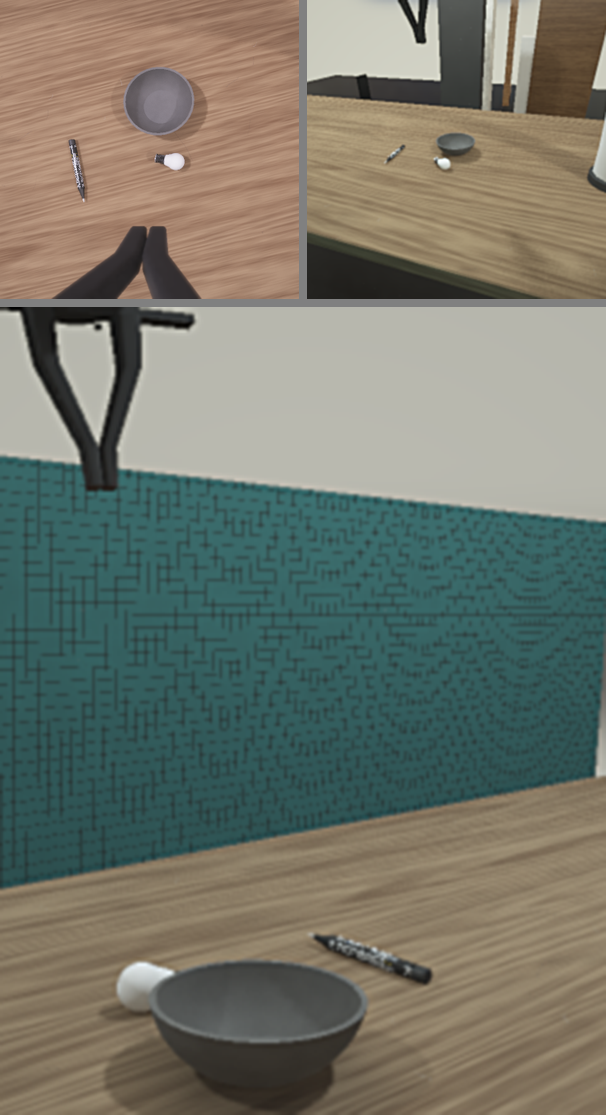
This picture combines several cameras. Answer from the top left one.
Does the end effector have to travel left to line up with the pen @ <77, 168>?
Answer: Yes
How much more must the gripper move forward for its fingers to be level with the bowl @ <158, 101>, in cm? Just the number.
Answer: 29.1
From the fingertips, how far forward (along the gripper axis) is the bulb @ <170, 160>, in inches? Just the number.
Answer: 9.8
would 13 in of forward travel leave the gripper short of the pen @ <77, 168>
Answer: No
